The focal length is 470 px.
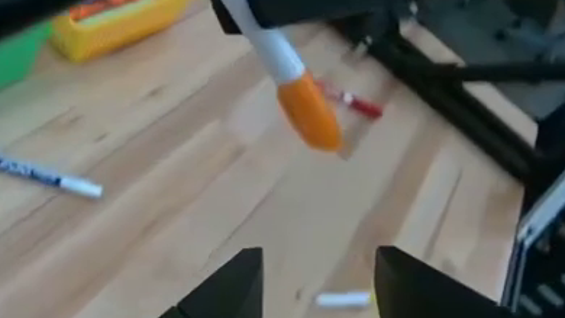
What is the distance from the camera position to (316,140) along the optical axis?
16.2 cm

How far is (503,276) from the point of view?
0.535 m

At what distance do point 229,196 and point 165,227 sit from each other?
6.9cm

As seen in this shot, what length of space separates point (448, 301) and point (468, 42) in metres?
3.181

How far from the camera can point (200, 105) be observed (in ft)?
1.555

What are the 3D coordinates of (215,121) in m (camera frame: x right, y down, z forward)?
(-0.067, -0.037, 0.469)

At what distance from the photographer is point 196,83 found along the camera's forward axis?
1.603 feet

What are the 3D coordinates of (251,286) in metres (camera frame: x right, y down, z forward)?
(-0.006, 0.023, 0.083)

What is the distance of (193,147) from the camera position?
0.438m

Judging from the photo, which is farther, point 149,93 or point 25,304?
point 149,93

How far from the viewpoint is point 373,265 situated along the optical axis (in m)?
0.454

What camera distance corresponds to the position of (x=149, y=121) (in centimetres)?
43.4

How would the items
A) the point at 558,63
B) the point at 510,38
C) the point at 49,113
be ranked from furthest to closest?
the point at 510,38 → the point at 558,63 → the point at 49,113

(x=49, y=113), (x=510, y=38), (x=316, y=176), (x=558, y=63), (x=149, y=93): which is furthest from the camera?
(x=510, y=38)

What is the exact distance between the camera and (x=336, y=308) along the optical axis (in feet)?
1.332

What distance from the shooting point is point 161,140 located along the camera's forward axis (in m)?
0.426

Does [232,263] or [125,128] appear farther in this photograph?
[125,128]

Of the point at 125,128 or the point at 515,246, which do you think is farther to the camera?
the point at 515,246

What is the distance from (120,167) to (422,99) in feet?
1.477

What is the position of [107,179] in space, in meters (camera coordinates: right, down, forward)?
(-0.142, 0.017, 0.379)

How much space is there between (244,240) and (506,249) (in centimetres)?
35.2

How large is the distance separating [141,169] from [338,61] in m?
0.333

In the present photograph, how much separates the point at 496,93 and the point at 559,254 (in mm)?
274
